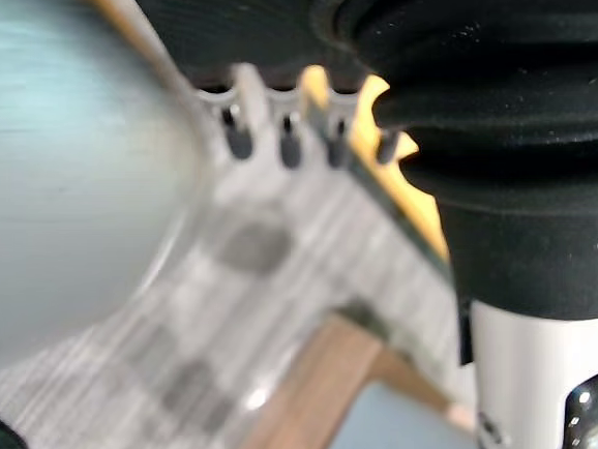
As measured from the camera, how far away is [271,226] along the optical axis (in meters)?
0.65

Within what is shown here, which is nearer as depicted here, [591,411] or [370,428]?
[591,411]

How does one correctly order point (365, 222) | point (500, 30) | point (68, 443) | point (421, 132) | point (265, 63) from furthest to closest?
point (365, 222)
point (68, 443)
point (265, 63)
point (421, 132)
point (500, 30)

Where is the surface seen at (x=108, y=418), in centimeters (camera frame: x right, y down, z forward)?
(-31.5, 32.1, 51.9)

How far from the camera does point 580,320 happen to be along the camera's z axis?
64 mm

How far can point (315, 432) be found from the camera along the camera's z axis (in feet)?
1.81

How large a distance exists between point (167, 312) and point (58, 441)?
0.24 metres

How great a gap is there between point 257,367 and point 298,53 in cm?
66.7

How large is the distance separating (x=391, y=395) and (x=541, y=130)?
570 mm

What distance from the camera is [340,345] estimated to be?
25.01 inches

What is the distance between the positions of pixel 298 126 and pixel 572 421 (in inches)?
4.97

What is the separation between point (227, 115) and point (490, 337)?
11.7cm

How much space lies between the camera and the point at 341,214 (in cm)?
73.3

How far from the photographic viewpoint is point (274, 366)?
0.67 m

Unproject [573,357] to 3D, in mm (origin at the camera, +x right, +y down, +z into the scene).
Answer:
(62, 30, 70)

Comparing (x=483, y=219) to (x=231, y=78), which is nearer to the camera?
(x=483, y=219)

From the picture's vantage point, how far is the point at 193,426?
593 mm

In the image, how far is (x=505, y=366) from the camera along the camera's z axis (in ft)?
0.26

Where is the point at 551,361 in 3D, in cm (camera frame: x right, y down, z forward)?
(5.9, 3.2, 7.2)

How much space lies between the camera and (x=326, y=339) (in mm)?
668

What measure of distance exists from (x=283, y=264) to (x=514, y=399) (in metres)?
0.59

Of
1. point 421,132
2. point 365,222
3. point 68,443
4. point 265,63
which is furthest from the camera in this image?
point 365,222

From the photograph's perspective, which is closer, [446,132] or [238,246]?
[446,132]
